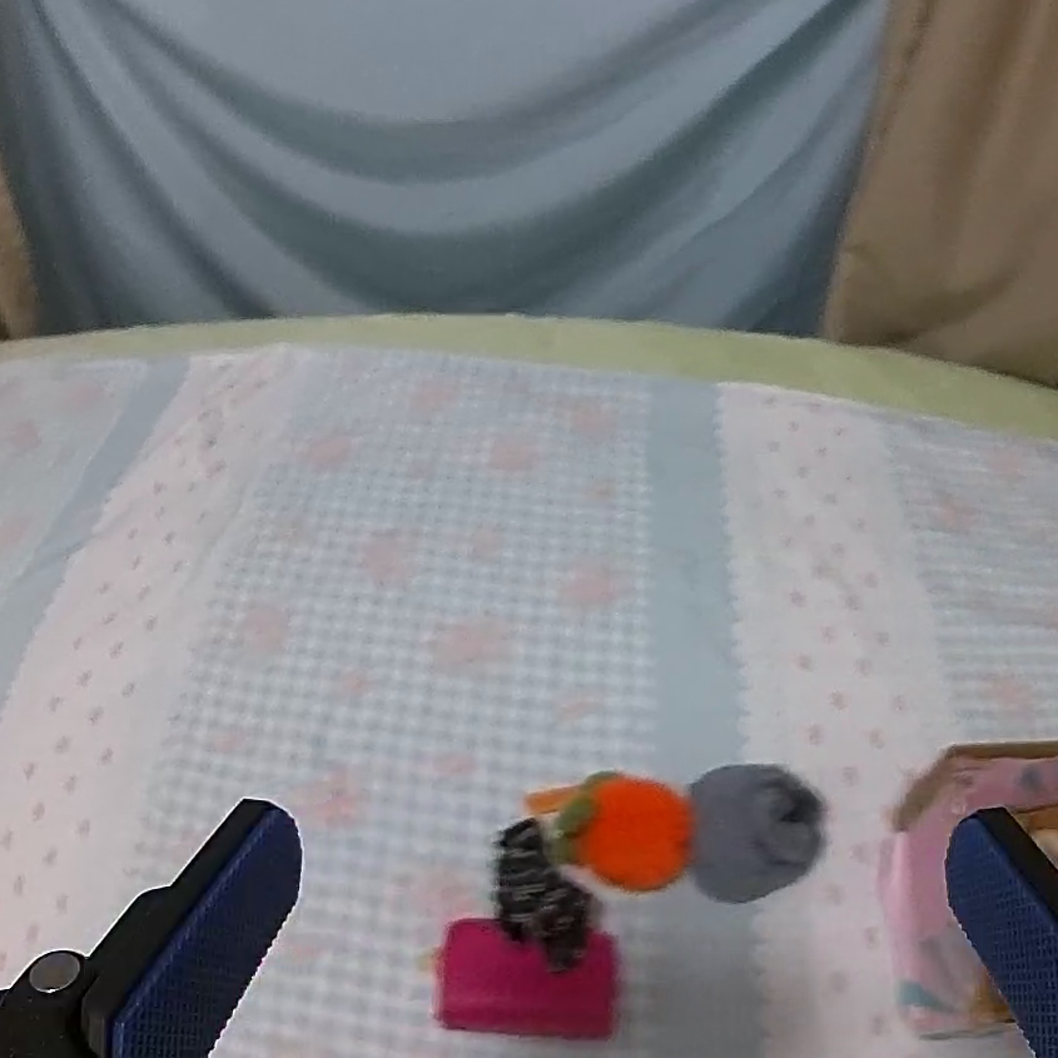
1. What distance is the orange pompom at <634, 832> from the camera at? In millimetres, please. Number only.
446
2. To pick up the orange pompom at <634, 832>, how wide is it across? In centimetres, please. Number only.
6.5
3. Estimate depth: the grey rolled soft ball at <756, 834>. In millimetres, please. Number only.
433
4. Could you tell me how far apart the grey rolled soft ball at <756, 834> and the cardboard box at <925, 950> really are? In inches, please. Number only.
5.3
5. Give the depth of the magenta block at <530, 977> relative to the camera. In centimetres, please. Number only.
39.0
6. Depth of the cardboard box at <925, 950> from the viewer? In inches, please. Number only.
16.4
